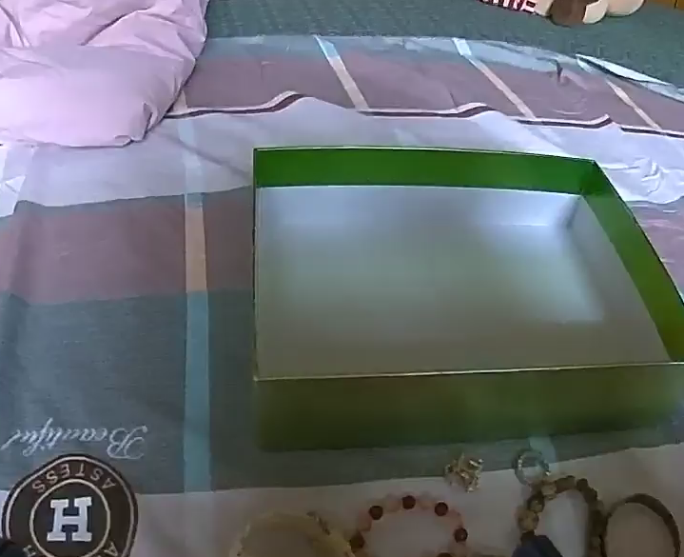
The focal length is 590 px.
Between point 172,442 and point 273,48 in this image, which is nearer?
point 172,442

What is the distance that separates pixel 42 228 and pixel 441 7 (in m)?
0.759

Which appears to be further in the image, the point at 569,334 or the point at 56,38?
the point at 56,38

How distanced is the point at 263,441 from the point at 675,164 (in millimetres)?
590

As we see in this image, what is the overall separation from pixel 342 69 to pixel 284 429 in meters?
0.513

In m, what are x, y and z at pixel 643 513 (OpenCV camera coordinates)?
(0.190, 0.133, 0.304)

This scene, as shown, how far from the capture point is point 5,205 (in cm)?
46.9

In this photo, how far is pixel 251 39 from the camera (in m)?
0.741

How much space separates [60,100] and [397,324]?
0.369m

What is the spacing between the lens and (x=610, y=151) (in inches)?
23.91

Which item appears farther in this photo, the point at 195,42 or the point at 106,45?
the point at 195,42

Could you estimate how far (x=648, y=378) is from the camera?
11.96 inches

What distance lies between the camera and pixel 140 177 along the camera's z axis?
504mm

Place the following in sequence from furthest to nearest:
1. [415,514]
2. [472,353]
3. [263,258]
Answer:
[263,258] → [472,353] → [415,514]

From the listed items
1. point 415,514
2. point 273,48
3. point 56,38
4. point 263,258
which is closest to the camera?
point 415,514

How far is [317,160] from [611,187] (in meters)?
0.226

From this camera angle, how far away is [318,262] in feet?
1.414

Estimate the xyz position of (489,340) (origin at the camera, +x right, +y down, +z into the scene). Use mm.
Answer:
(101, 40, 390)

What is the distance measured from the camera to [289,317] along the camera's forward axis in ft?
1.282

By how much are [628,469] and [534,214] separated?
22.4 centimetres

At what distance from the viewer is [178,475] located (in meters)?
0.303

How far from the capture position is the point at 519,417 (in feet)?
1.040

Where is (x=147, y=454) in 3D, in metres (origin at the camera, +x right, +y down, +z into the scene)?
(-0.110, 0.099, 0.310)
